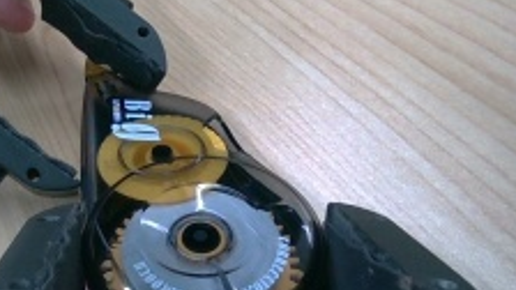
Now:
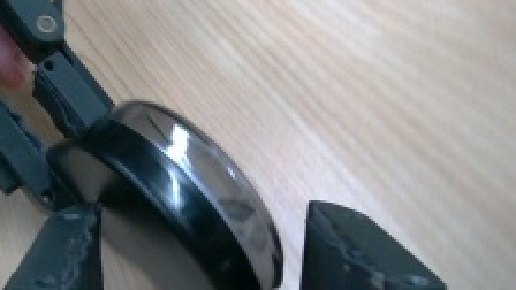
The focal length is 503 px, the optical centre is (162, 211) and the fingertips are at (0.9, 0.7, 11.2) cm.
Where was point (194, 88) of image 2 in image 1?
[170, 38]
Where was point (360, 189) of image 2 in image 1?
[362, 112]
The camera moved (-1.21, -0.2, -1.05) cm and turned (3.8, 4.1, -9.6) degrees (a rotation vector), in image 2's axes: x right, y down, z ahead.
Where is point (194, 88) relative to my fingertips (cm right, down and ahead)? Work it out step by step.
In image 1: (170, 38)
Lens distortion: small
Without the rotation = (170, 38) rotated by (-3.8, -4.1, 9.6) degrees = (160, 75)
Shift in x = 160 - 194 = -34 px
Pixels from centre = 160 - 162 = -2 px
Depth = (focal length * move right - pixels from centre * move ahead) / shift = (503 * (-1.21) - (-2) * (-1.05)) / (-34) = (-608.63 - 2.1) / (-34) = -610.73 / (-34) = 18.0 cm
Right of the camera = (x - centre x) * depth / focal length = (194 - 162) * 18.0 / 503 = 1.1 cm
Down from the camera = (y - centre y) * depth / focal length = (88 - 211) * 18.0 / 503 = -4.4 cm
From the fingertips = (right, down, depth) - fingertips = (1.1, -4.4, 18.0) - (0.9, 0.7, 11.2) = (0.2, -5.1, 6.8) cm
Between the fingers? no
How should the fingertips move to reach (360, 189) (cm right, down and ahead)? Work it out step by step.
In image 1: (362, 112)
Lens distortion: small
Without the rotation = (362, 112) rotated by (-3.8, -4.1, 9.6) degrees = (330, 179)
Shift in x = 330 - 360 = -30 px
Pixels from centre = 330 - 162 = 168 px
Depth = (focal length * move right - pixels from centre * move ahead) / shift = (503 * (-1.21) - 168 * (-1.05)) / (-30) = (-608.63 - (-176.4)) / (-30) = -432.23 / (-30) = 14.4 cm
Right of the camera = (x - centre x) * depth / focal length = (360 - 162) * 14.4 / 503 = 5.7 cm
Down from the camera = (y - centre y) * depth / focal length = (189 - 211) * 14.4 / 503 = -0.6 cm
From the fingertips = (right, down, depth) - fingertips = (5.7, -0.6, 14.4) - (0.9, 0.7, 11.2) = (4.8, -1.3, 3.2) cm
Between the fingers? no
